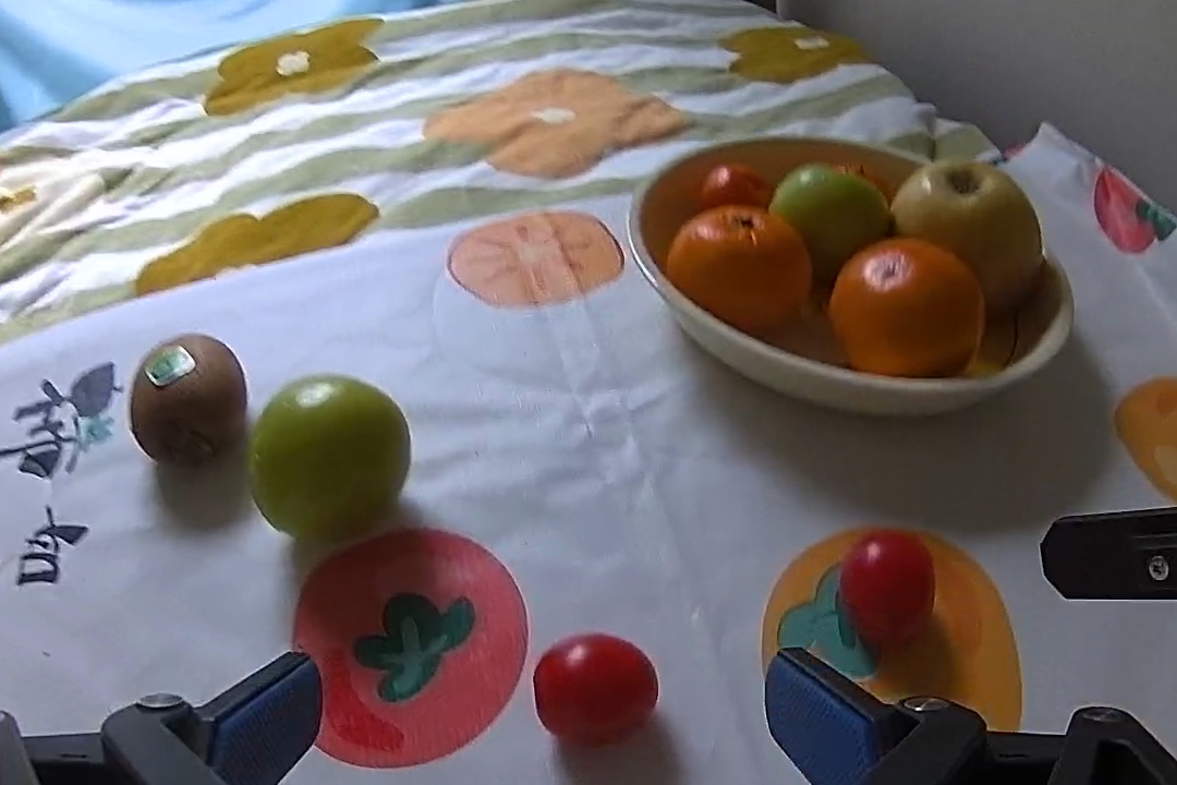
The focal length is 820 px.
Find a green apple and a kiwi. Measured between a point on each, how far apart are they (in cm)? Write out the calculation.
Green apple: pixel (327, 455), depth ≈ 24.5 cm
Kiwi: pixel (189, 401), depth ≈ 27.9 cm
Difference in the image plane ≈ 6.7 cm
Depth difference = 27.9 − 24.5 = 3.4 cm
Distance = √(difference in the image plane² + depth difference²) = √(6.7² + 3.4²) = 7.5 cm
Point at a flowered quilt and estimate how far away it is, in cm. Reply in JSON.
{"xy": [340, 93], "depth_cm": 96.7}
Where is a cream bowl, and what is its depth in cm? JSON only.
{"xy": [1031, 357], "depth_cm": 26.6}
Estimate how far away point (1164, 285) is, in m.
0.331
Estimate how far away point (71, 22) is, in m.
1.186
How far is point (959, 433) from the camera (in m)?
0.287
